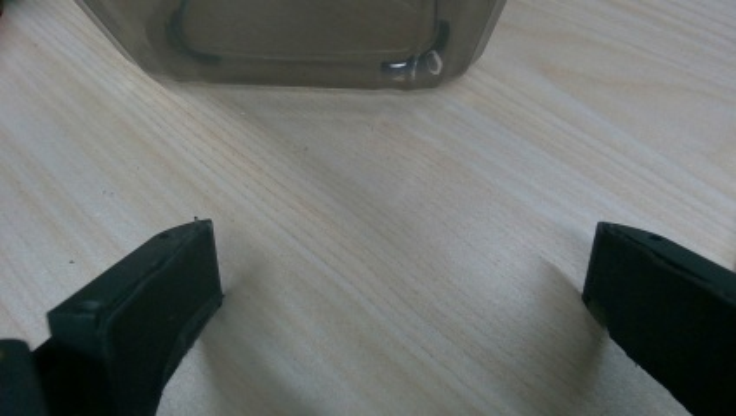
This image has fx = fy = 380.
How far is the spot at pixel (x=401, y=151) from where the picture was taken? [mm] Answer in JSON.
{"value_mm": 119}
How far is the bin seen at (x=295, y=44) from where the picture was taken? [mm] Answer in JSON.
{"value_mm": 140}
How far is the spot at pixel (x=707, y=240) from where the picture was taken? [mm] Answer in JSON.
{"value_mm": 106}
